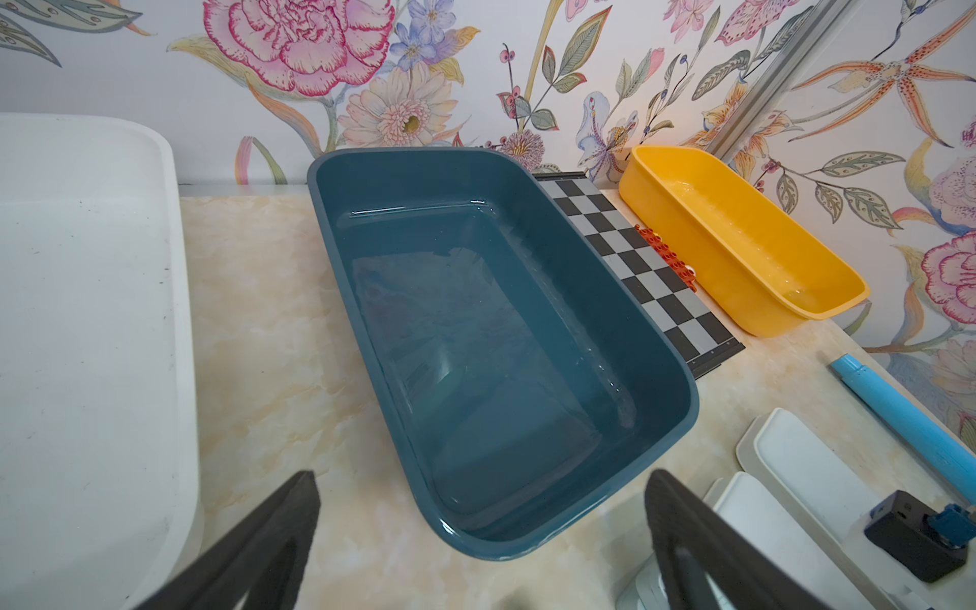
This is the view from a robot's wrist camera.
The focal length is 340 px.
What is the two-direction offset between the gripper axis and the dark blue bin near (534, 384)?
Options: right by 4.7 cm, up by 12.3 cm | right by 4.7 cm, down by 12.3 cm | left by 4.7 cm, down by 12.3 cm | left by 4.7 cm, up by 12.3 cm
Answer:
right by 4.7 cm, down by 12.3 cm
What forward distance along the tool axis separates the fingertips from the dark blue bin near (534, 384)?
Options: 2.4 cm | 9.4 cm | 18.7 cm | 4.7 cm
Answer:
18.7 cm
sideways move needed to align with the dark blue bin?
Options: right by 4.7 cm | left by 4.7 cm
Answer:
right by 4.7 cm
